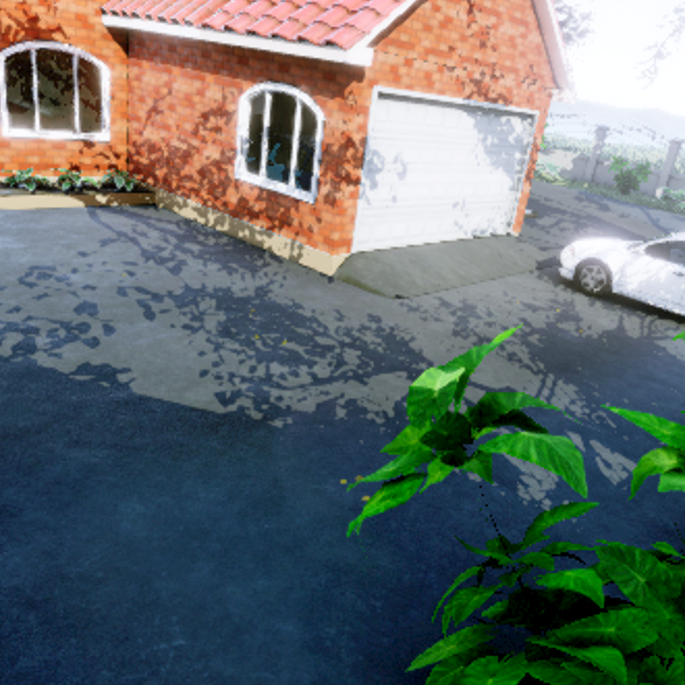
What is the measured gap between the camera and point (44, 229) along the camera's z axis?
437 inches

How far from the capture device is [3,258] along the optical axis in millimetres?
9502

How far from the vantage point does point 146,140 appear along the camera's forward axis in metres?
13.6

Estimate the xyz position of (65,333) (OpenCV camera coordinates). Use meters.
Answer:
(-2.96, -0.08, 7.45)

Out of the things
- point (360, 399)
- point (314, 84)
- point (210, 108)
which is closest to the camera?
point (360, 399)

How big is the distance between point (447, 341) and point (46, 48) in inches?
362

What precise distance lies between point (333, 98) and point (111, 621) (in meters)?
8.20

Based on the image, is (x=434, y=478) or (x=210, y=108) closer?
(x=434, y=478)

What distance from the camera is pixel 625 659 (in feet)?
7.51

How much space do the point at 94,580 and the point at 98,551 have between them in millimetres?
268

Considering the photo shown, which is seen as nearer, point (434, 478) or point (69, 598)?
point (434, 478)

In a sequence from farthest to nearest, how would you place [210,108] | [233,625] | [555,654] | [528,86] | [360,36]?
[528,86] → [210,108] → [360,36] → [233,625] → [555,654]

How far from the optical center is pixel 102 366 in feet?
22.3

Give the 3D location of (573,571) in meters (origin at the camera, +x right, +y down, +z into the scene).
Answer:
(0.94, 0.93, 2.59)

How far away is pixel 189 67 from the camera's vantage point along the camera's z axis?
12252 mm

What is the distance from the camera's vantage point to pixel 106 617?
3841 mm

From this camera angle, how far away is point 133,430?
226 inches

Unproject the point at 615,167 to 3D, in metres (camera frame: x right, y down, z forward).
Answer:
(10.96, -6.95, 26.07)

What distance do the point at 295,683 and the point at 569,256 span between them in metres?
10.2

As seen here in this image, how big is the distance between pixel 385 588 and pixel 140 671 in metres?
1.55

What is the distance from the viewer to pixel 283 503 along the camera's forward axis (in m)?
5.03

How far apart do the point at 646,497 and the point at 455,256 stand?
7224mm
